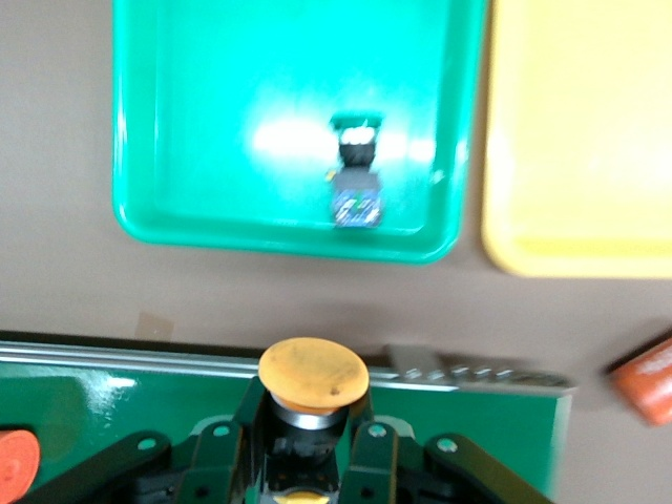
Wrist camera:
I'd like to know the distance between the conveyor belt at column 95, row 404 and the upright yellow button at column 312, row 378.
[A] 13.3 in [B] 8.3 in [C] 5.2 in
B
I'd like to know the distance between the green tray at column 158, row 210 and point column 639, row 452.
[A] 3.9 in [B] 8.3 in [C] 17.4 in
C
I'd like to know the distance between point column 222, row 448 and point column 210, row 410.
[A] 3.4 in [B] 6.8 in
B
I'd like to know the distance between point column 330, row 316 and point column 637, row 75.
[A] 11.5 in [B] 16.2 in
A
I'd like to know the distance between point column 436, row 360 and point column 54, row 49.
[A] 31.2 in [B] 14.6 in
B
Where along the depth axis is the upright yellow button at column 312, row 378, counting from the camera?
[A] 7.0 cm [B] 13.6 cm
B
